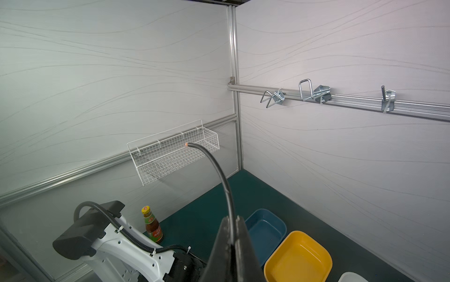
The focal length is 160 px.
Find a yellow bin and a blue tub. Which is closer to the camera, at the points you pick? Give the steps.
Yellow bin: at (300, 261), depth: about 62.7 cm
Blue tub: at (266, 227), depth: about 76.4 cm
Compare the depths: 62.7 < 76.4
Closer to the camera: yellow bin
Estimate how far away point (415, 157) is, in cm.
47.2
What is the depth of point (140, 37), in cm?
62.5
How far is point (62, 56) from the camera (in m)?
0.51
